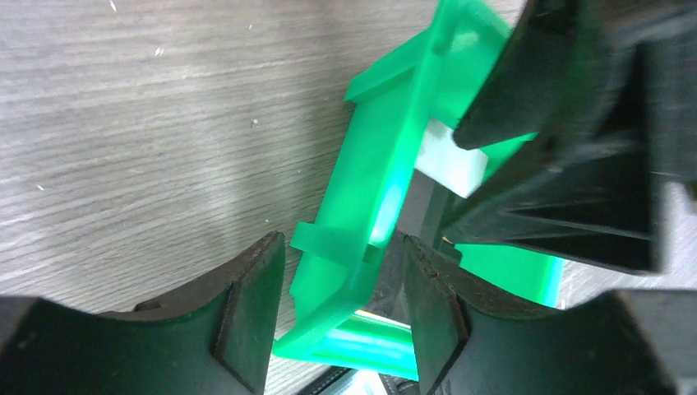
Prompt: Along the approach direction, how far must the gripper still advance to reach the green plastic tray seen at (419, 85)?
Response: about 1.7 in

Prompt: In order to align with the green plastic tray seen at (419, 85), should the arm translate left or right?
Response: right

